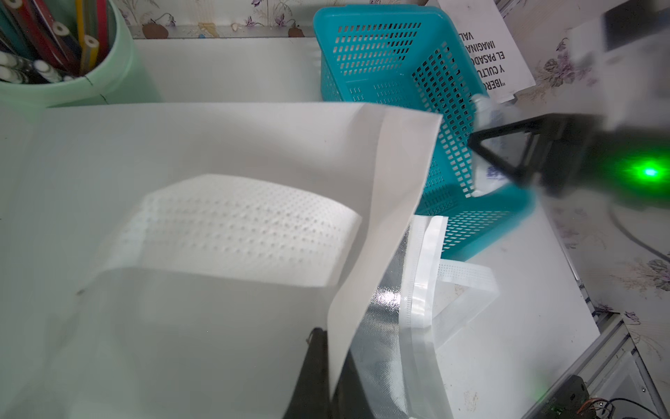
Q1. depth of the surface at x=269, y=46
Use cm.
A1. 39.4

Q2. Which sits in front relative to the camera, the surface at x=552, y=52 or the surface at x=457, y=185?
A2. surface at x=457, y=185

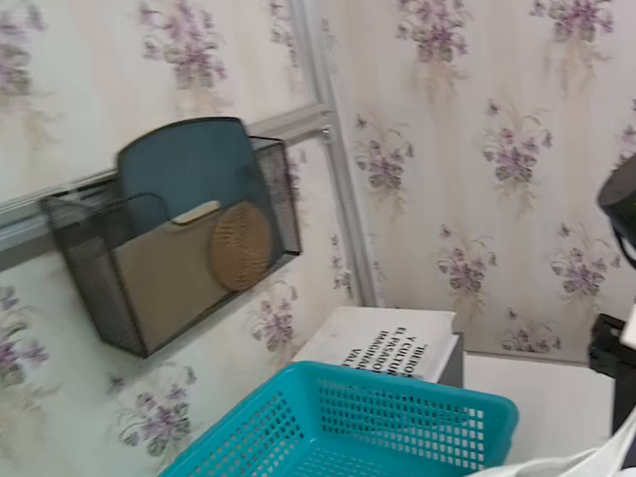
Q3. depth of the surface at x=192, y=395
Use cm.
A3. 70.9

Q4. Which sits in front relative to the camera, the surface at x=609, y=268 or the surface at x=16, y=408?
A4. surface at x=16, y=408

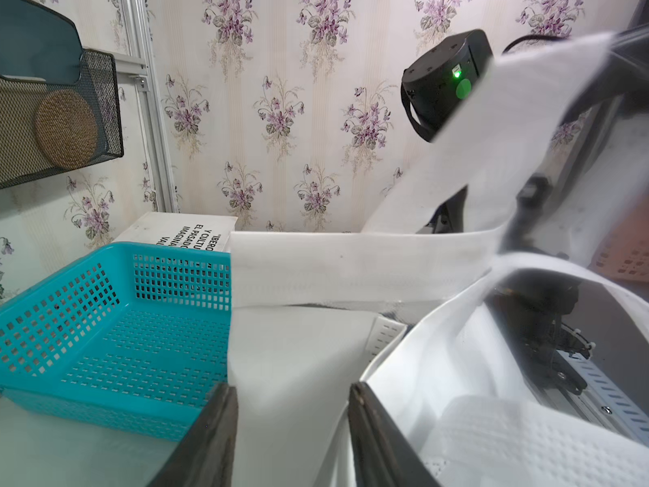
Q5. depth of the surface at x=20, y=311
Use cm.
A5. 30.2

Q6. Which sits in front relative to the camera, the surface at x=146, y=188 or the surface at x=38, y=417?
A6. surface at x=38, y=417

